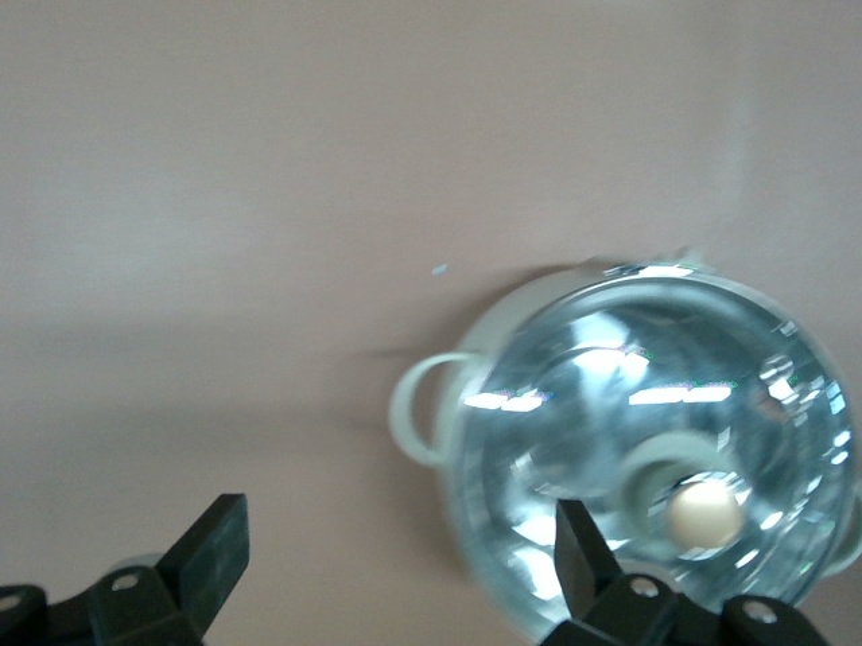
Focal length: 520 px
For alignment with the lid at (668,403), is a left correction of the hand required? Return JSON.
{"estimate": false}
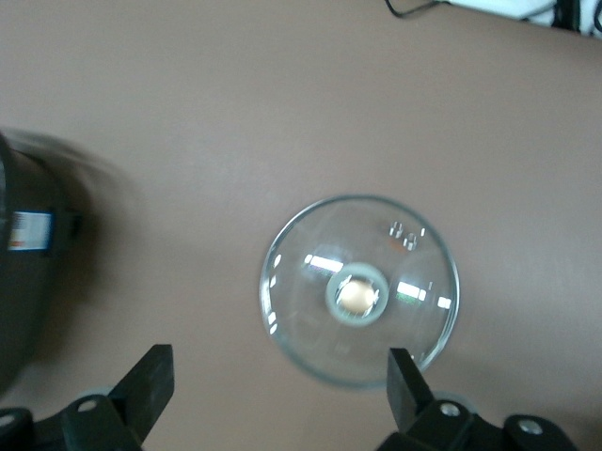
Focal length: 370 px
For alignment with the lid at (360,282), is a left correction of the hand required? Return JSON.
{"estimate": false}
